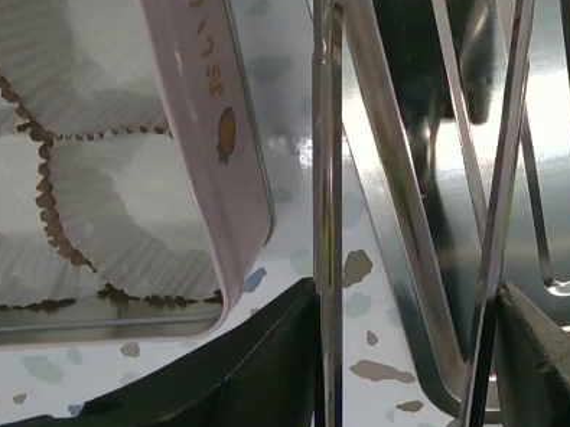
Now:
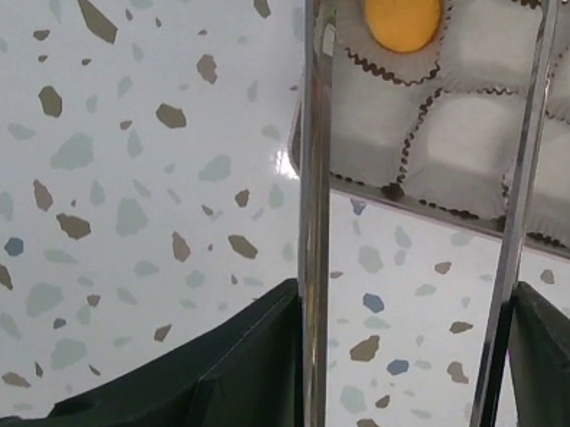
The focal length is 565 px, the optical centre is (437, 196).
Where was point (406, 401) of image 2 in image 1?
out of view
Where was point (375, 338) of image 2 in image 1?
out of view
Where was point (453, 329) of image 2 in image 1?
hidden
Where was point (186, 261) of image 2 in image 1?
out of view
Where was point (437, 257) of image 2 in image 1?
hidden
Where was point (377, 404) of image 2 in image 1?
out of view
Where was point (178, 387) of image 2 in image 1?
on the gripper
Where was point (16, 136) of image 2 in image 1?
out of view
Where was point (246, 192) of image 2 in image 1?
out of view
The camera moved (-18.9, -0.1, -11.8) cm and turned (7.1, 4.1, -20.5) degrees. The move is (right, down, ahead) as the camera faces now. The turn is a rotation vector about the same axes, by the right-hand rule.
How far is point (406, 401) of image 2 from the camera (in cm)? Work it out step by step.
In image 1: out of view, so can't triangulate
Depth ≈ 39.4 cm
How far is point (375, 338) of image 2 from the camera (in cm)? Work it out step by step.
In image 1: out of view, so can't triangulate
Depth ≈ 38.0 cm
